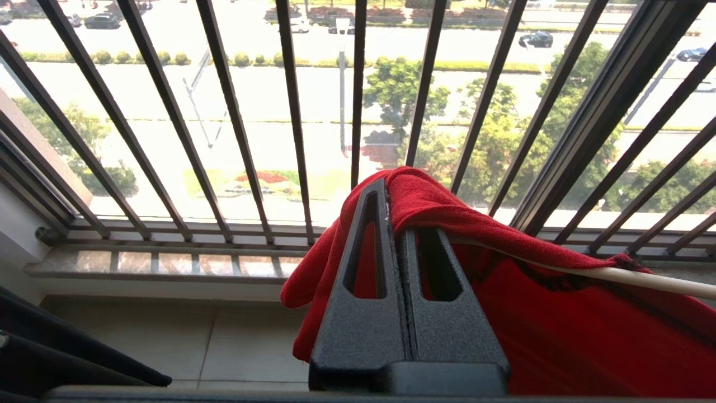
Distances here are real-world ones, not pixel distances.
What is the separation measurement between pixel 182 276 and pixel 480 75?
1073 mm

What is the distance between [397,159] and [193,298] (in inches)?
36.09

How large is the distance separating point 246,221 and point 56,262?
2.105 ft

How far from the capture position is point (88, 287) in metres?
1.26

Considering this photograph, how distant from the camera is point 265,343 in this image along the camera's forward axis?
131.1 cm

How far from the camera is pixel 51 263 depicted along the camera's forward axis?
1.20 m

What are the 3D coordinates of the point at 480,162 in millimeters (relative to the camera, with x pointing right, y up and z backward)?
(334, 122, -995)

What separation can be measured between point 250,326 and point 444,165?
0.91 meters

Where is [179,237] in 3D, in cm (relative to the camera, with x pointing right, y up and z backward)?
(-61.3, -10.6, -123.8)

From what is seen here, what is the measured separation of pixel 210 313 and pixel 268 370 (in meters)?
0.31

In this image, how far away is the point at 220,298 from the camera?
1.33 m

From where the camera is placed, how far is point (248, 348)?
1299 mm

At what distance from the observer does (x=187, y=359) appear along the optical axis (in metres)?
1.27

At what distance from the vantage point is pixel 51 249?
1.22 m

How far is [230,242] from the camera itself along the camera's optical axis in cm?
122.7

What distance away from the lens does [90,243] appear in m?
1.23

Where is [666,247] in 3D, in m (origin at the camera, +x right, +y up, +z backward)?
(1.074, -0.141, -1.255)

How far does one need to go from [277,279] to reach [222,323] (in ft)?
1.14
